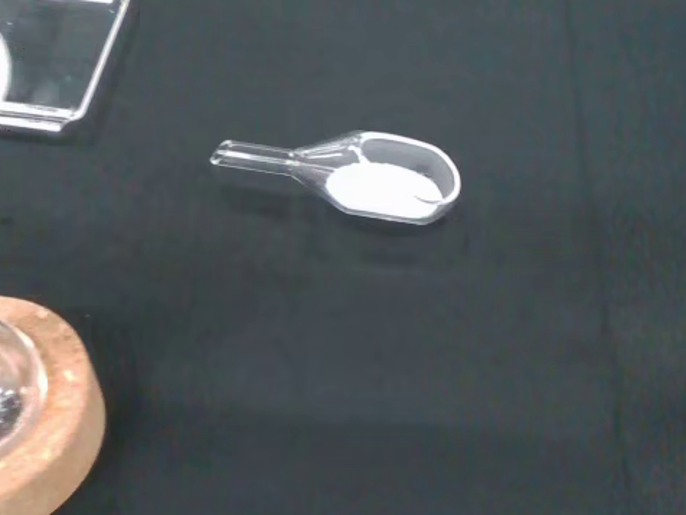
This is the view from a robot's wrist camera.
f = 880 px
Query: Depth estimate for the weighing funnel at [369, 183], please. Reply in plain English. If something is missing from the image, reply 'unknown'.
Result: Measured from the camera, the weighing funnel at [369, 183] is 41.3 centimeters away.
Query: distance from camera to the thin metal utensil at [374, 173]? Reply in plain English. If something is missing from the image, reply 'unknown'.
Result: unknown
